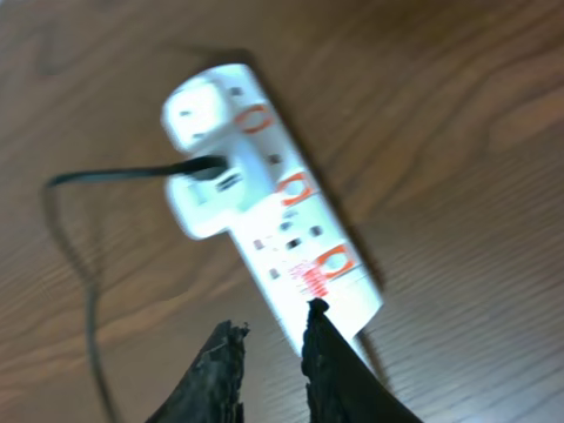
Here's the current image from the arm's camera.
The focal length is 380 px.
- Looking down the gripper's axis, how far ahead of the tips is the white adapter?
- 6.3 inches
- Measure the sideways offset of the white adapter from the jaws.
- right by 0.1 inches
